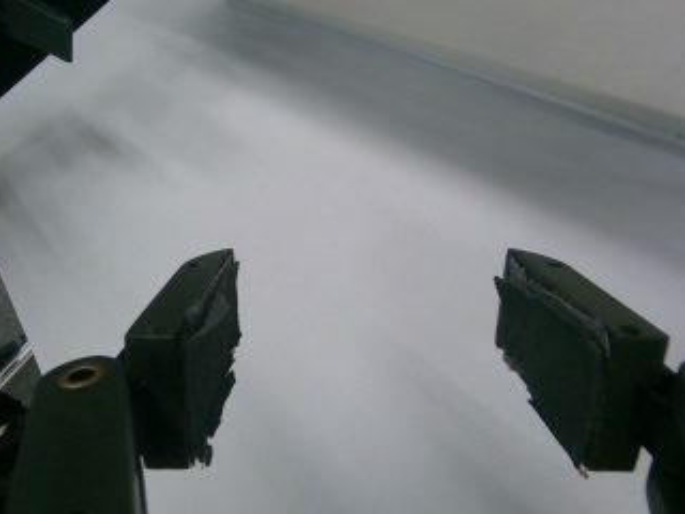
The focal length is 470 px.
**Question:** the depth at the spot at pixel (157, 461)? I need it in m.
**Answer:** 0.072m

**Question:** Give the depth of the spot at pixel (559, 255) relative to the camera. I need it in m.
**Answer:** 0.183m

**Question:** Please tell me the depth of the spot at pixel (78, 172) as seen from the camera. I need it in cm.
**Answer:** 33.4cm

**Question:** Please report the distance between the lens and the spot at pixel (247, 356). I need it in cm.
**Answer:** 21.3cm

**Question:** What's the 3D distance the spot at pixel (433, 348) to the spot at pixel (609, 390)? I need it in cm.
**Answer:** 11.7cm

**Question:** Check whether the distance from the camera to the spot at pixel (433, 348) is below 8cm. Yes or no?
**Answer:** No

